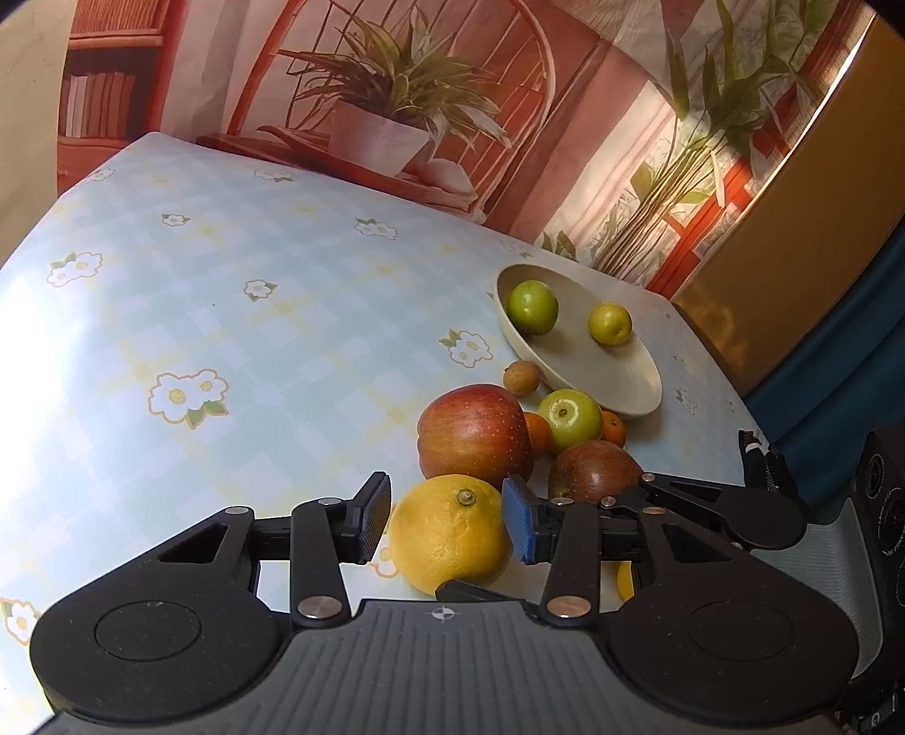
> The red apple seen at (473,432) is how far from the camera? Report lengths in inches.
The depth is 8.2 inches.
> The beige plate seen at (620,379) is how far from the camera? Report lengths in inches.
The depth is 15.9 inches.
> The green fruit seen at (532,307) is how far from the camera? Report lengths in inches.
The depth is 13.7 inches.
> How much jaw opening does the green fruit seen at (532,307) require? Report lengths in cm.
I'd put it at 4.5 centimetres.
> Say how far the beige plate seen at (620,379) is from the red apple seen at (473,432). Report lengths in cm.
Estimated: 25.7 centimetres.
